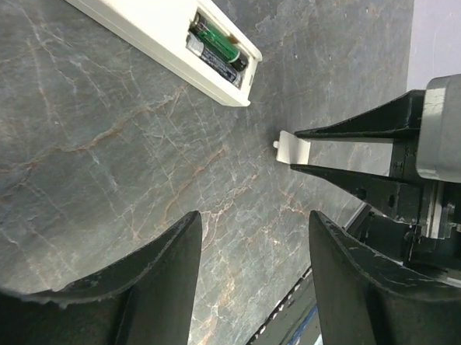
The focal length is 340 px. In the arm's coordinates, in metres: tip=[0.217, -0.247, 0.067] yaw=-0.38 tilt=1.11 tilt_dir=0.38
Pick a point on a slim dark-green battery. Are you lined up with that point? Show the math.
Slim dark-green battery: pixel (201, 28)
Spot straight below the gripper: (163, 198)
Gap right in the image: about 0.012 m
Gap up in the image: about 0.086 m
Image right, in the arm's axes = (cos(yaw), sin(yaw)) = (cos(-0.38), sin(-0.38)) = (0.929, -0.371)
Image up, in the arm's axes = (-sin(yaw), cos(yaw)) = (0.371, 0.929)
Move = gap right * image right + gap up * image up = 0.012 * (0.929, -0.371) + 0.086 * (0.371, 0.929) = (0.043, 0.075) m
New position = tip + move = (0.217, -0.247) + (0.043, 0.075) = (0.260, -0.172) m
Distance to move = sqrt(0.043^2 + 0.075^2) = 0.086 m
Lined up (within 0.02 m)? 0.086 >= 0.02, so no
